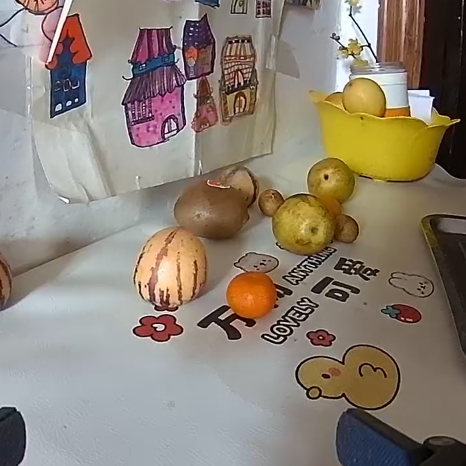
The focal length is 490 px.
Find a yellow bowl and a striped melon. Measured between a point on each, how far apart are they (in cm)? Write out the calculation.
Yellow bowl: pixel (382, 148), depth ≈ 56.5 cm
Striped melon: pixel (170, 273), depth ≈ 31.4 cm
Offset across the image ≈ 31.5 cm
Depth offset = 56.5 - 31.4 = 25.1 cm
Total distance = sqrt(offset across the image^2 + depth offset^2) = sqrt(31.5^2 + 25.1^2) = 40.3 cm
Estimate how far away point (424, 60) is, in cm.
64.9
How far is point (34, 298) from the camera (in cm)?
33.9
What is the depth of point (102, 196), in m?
0.382
